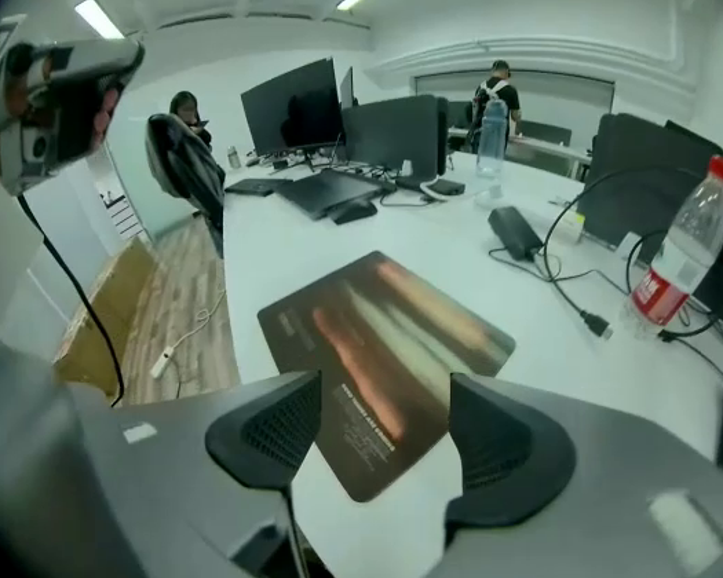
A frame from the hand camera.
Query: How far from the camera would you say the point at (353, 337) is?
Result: I'd estimate 218mm.
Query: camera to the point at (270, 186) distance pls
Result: 700mm.
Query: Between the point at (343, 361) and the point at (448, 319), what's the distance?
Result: Close to 119mm.
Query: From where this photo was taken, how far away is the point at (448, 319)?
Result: Close to 215mm.
